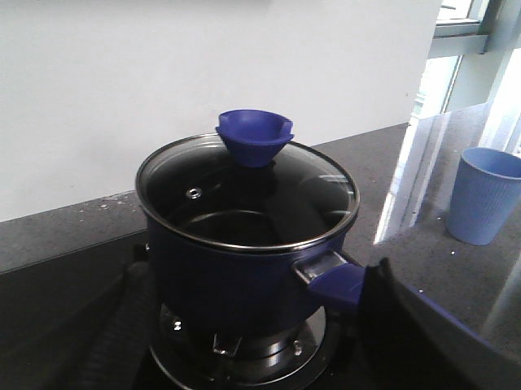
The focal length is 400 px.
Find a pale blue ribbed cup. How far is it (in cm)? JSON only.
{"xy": [487, 184], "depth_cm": 46.6}
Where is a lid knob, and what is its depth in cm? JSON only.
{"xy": [254, 134], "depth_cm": 29.7}
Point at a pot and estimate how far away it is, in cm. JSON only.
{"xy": [254, 213], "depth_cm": 25.9}
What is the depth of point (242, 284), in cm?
25.2
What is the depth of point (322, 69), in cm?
66.0
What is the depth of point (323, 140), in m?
0.746
